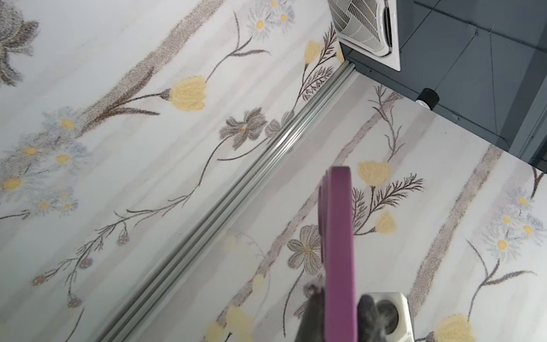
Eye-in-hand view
| depth to the point at <497, 283> | 23.1 in |
| camera range to the point at <291, 199> | 32.0 in |
| farthest of the point at <156, 69> and the point at <243, 238> | the point at <243, 238> |
